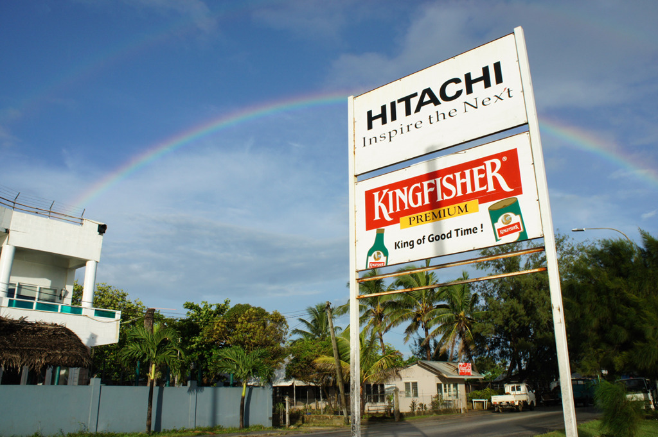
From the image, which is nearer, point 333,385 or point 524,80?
point 524,80

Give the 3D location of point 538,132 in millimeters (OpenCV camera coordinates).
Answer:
(3158, -1300, 7191)

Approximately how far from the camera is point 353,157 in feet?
30.4

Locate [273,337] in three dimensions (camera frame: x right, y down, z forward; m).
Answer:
(-3.64, 7.79, 31.22)

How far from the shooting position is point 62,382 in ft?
76.4

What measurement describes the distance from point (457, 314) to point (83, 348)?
30.8 m

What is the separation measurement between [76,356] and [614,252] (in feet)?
69.4

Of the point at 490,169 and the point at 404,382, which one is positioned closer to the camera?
the point at 490,169

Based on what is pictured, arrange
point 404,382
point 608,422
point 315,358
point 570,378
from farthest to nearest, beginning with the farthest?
point 404,382 → point 315,358 → point 608,422 → point 570,378

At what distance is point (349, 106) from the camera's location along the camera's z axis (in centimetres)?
966

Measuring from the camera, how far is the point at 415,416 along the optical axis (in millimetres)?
30875

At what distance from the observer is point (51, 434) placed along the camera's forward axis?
54.3 ft

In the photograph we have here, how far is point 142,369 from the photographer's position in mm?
32156

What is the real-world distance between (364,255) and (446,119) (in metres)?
2.76

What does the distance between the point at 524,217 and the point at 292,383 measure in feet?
103

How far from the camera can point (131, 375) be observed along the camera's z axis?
4081 cm

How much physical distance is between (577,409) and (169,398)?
93.1 ft

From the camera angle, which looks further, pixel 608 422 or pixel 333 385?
pixel 333 385

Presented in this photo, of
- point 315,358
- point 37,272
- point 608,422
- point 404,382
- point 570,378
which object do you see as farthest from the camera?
point 404,382

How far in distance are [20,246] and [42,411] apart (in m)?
8.59

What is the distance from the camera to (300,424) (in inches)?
1051

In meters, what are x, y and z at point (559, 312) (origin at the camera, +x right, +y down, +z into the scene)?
(3.05, 1.25, 6.30)

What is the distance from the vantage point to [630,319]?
15.5 metres
